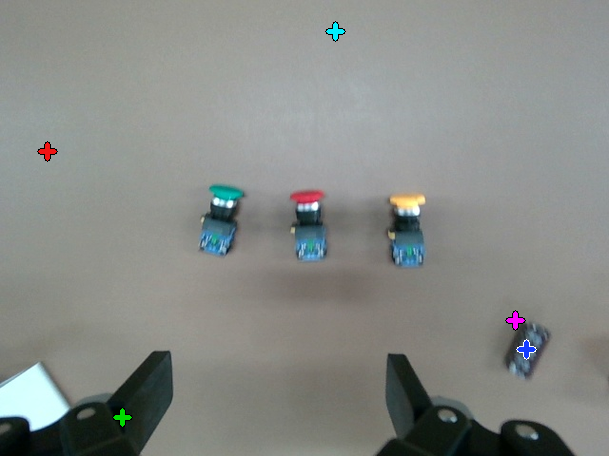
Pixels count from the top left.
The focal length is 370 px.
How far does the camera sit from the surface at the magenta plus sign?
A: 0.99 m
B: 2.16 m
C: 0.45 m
C
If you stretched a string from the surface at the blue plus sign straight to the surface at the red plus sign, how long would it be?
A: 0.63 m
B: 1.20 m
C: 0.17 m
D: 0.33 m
A
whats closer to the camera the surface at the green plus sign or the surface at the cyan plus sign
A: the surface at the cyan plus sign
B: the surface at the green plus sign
B
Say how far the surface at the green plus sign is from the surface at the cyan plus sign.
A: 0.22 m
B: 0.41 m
B
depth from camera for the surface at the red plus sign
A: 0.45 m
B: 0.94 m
A
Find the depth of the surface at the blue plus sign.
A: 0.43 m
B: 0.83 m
A
